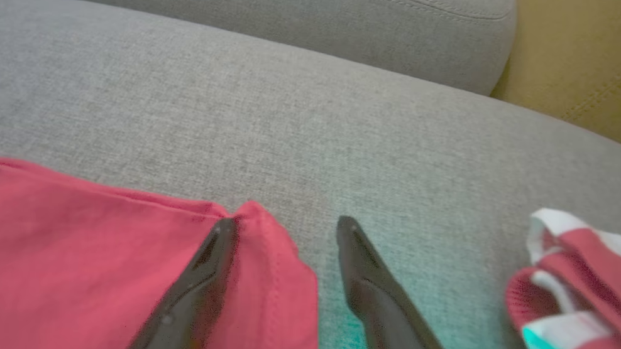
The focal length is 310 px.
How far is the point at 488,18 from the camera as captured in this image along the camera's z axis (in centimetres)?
30.6

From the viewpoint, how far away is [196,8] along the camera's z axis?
0.954ft

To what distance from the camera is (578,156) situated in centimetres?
17.9

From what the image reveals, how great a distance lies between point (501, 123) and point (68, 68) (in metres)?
0.21

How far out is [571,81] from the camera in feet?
1.02

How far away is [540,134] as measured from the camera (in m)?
0.18

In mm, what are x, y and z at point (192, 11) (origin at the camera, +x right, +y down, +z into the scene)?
(-111, -153, 293)

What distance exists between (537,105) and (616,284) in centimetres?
31.6

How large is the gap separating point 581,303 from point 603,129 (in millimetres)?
294

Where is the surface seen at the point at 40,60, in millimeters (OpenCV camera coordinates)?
(-115, -49, 124)

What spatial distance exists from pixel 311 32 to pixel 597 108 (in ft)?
0.87

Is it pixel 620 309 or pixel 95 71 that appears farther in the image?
pixel 95 71

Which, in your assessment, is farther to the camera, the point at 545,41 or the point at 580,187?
the point at 545,41

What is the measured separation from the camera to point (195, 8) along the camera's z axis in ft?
0.95

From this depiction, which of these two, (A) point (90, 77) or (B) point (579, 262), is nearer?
(B) point (579, 262)

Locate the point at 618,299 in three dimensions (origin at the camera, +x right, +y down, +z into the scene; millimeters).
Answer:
(77, 31, 78)

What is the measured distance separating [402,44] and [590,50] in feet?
0.54

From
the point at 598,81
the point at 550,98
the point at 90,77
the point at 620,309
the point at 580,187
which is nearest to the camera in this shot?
the point at 620,309

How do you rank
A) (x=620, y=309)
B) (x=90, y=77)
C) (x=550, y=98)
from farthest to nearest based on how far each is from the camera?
(x=550, y=98), (x=90, y=77), (x=620, y=309)

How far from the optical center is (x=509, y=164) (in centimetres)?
15.8

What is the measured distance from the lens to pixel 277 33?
0.30m

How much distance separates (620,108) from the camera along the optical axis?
0.922 ft

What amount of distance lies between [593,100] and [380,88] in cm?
24.6
